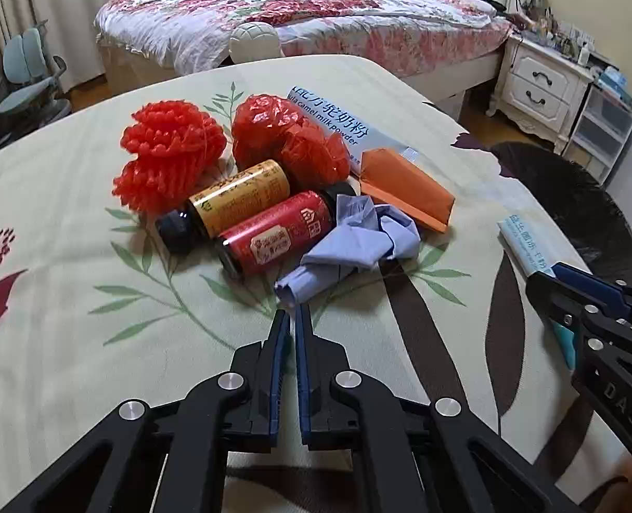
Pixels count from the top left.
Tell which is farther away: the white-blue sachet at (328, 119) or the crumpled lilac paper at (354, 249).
white-blue sachet
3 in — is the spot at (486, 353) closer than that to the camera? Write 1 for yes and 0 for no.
0
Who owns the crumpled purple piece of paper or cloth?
The photo can't show who owns it, so I can't tell.
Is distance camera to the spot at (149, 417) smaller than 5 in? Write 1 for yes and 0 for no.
1
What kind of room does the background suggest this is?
It looks like a bedroom, since there is a bed in the background.
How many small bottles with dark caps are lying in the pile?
There are two small bottles with dark caps.
